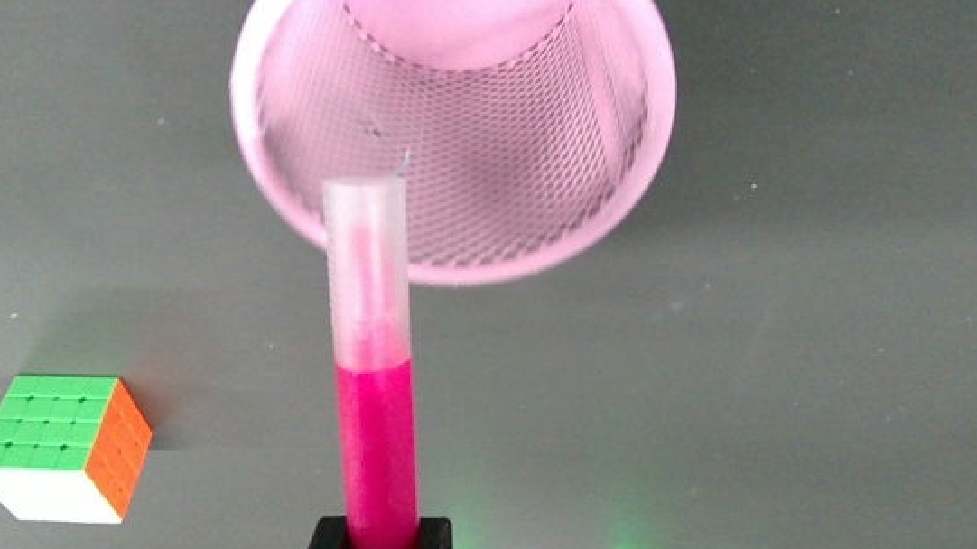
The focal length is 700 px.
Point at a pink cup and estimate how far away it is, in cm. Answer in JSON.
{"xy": [463, 71], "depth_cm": 23.3}
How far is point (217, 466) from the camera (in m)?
0.462
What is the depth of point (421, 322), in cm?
34.1
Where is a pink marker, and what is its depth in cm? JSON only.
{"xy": [374, 479], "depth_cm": 13.8}
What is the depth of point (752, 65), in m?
0.232
